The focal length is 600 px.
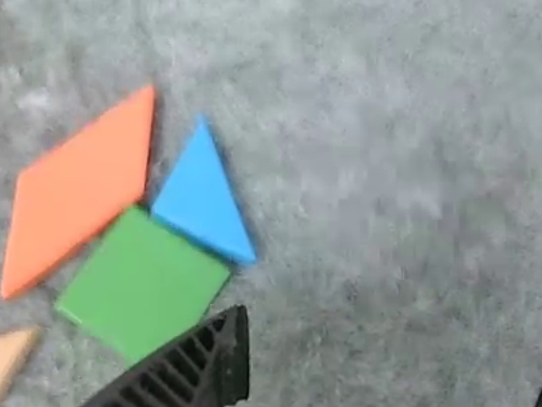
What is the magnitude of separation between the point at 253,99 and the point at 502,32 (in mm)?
96

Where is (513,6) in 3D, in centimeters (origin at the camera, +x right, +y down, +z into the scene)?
(8.9, -7.3, 22.4)

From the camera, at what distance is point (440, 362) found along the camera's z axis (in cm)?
18.3

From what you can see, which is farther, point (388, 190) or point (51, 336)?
point (388, 190)

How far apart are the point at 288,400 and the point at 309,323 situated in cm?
2.4

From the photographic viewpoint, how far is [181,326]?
0.557 feet

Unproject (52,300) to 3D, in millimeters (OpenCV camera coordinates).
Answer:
(-63, 28, 176)

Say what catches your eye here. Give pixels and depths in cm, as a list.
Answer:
- green square (142,281): 17.2 cm
- blue triangle (200,196): 18.2 cm

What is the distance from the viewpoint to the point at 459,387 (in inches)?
7.15

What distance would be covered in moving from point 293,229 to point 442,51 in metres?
0.085

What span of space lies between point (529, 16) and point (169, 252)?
0.157 meters

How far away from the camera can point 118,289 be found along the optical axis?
17.0 cm

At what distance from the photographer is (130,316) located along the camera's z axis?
0.554 ft

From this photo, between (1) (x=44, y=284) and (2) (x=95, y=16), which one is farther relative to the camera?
(2) (x=95, y=16)

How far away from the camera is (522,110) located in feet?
0.695

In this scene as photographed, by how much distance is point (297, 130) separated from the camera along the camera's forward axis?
0.653ft

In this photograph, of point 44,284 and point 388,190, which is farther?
point 388,190

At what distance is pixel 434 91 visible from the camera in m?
0.209
